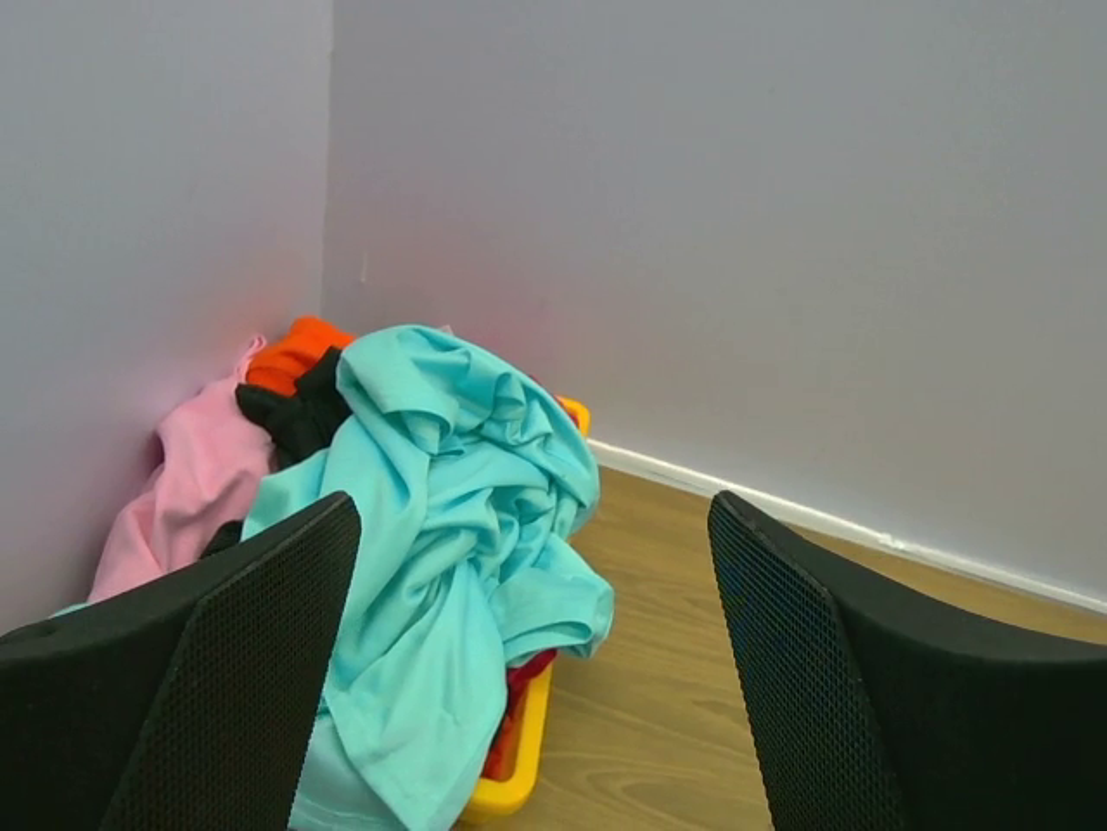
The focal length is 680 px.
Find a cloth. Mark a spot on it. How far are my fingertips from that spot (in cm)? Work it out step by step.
Where the fingertips would meet: pixel (528, 509), depth ~ 14.9 cm
Cloth: pixel (471, 476), depth ~ 41.4 cm
Forward = object depth - fingertip depth = 41.4 - 14.9 = 26.5 cm
Right of the fingertips ~ -4.7 cm
Down from the fingertips ~ 1.4 cm
Total distance = sqrt(forward**2 + right**2 + down**2) = sqrt(26.5**2 + (-4.7)**2 + 1.4**2) = 26.9 cm
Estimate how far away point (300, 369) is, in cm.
51.0
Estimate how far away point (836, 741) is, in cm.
8.4
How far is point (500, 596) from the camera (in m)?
0.399
